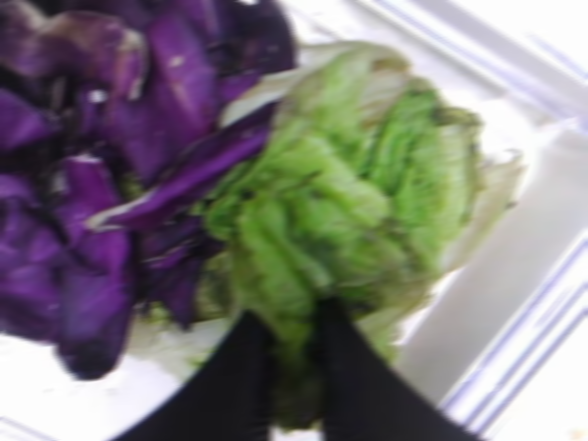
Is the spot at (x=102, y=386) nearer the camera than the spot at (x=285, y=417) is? no
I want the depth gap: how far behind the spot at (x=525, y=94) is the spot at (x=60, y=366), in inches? Looks like 1.7 inches.
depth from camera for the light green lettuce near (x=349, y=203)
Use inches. Somewhere near 4.0 inches.
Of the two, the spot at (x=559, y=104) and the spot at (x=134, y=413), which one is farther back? The spot at (x=134, y=413) is farther.
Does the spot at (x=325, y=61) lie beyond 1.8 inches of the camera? yes
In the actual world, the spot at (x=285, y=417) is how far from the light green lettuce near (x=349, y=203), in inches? They're about 2.0 inches apart.
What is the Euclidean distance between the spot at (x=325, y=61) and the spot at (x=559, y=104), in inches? roughly 2.5 inches
